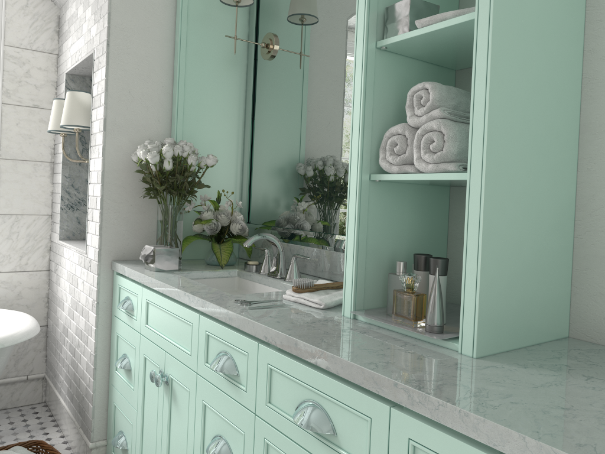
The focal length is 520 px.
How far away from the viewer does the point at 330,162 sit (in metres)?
2.43

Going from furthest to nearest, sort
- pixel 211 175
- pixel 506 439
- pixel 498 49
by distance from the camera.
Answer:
pixel 211 175
pixel 498 49
pixel 506 439

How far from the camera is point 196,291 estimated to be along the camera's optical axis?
1.96 metres

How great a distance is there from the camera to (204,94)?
2.91 meters

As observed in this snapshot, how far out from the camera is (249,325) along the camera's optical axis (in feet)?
5.14

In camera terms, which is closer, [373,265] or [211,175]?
[373,265]

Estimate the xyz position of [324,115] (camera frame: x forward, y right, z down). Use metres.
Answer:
(2.48, 0.10, -0.42)

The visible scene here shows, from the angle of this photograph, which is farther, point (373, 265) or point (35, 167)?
point (35, 167)

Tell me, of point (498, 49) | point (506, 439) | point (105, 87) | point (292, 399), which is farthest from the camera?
point (105, 87)

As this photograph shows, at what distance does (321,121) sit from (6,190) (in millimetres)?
2295

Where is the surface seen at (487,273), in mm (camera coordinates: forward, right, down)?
(1278, 451, 167)

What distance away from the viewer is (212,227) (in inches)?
104

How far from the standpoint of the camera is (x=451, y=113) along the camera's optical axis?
148 centimetres

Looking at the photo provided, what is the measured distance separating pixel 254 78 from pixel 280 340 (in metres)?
1.94

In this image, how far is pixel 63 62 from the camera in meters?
3.50

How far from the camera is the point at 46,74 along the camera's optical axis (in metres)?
3.59

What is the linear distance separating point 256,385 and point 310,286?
1.54ft

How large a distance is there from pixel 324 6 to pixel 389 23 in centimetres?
98

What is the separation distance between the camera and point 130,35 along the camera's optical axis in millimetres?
2725

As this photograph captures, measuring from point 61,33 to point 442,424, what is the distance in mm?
3564

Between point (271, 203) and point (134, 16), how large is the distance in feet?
3.96

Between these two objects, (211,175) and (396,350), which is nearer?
(396,350)

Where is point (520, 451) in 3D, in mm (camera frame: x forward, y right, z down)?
(855, 356, 403)
